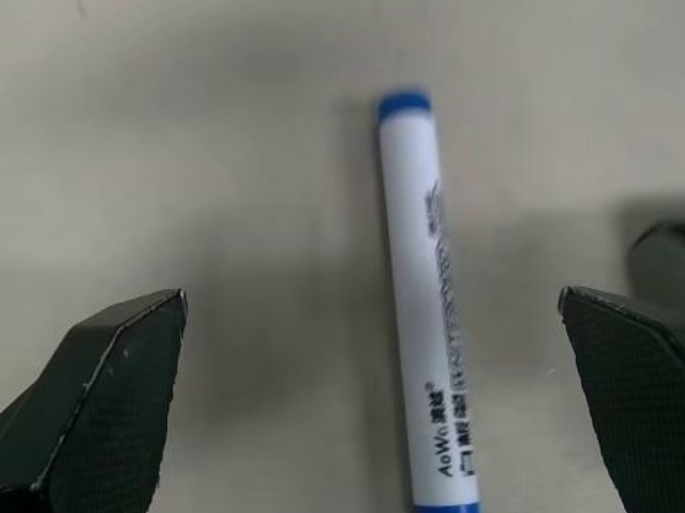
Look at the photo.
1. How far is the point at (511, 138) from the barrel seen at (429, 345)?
5.7 cm
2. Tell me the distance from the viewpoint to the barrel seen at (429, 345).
12.1 cm
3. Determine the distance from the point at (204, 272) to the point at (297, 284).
2.1 cm
